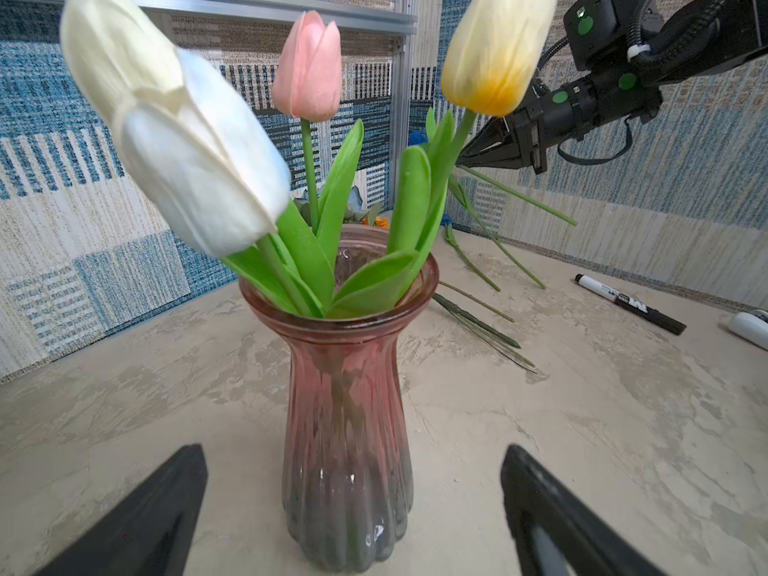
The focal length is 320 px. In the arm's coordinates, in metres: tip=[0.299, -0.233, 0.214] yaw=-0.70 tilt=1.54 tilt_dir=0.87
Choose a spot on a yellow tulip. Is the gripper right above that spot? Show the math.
Yellow tulip: pixel (500, 34)
Going straight down, the gripper lands: below the image
Error right in the image ≈ 0.055 m
Error up in the image ≈ 0.075 m
Image right, in the arm's axes = (cos(yaw), sin(yaw)) = (cos(-0.70), sin(-0.70)) = (0.765, -0.644)
Image up, in the arm's axes = (-sin(yaw), cos(yaw)) = (0.644, 0.765)
Move = error right × image right + error up × image up = 0.055 × (0.765, -0.644) + 0.075 × (0.644, 0.765) = (0.090, 0.022) m
Goal = tip + move = (0.299, -0.233) + (0.090, 0.022) = (0.389, -0.211) m
Distance to move = √(0.090² + 0.022²) = 0.093 m
Lined up (within 0.02 m)? 0.093 ≥ 0.02, so no
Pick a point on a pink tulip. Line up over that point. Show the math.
Pink tulip: pixel (308, 77)
Going straight down, the gripper lands: below the image
Error right in the image ≈ -0.017 m
Error up in the image ≈ 0.119 m
Image right, in the arm's axes = (cos(yaw), sin(yaw)) = (cos(-0.70), sin(-0.70)) = (0.765, -0.644)
Image up, in the arm's axes = (-sin(yaw), cos(yaw)) = (0.644, 0.765)
Move = error right × image right + error up × image up = -0.017 × (0.765, -0.644) + 0.119 × (0.644, 0.765) = (0.064, 0.102) m
Goal = tip + move = (0.299, -0.233) + (0.064, 0.102) = (0.363, -0.131) m
Distance to move = √(0.064² + 0.102²) = 0.120 m
Lined up to begin with (within 0.02 m)? 0.120 ≥ 0.02, so no
